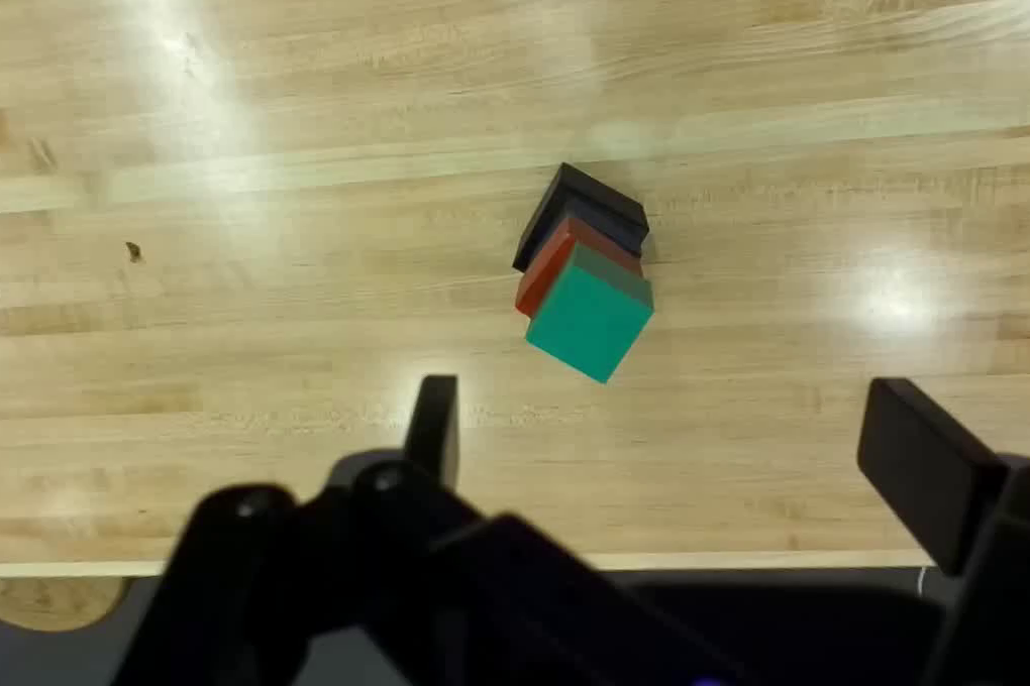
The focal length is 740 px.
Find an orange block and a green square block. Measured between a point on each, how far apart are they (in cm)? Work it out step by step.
Orange block: at (573, 233), depth ≈ 39.8 cm
Green square block: at (595, 311), depth ≈ 38.0 cm
Difference in the image plane ≈ 4.3 cm
Depth difference = 39.8 − 38.0 = 1.8 cm
Total distance = √(difference in the image plane² + depth difference²) = √(4.3² + 1.8²) = 4.7 cm
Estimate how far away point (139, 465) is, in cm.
66.7
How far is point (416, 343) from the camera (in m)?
0.591
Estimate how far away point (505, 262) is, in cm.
55.8
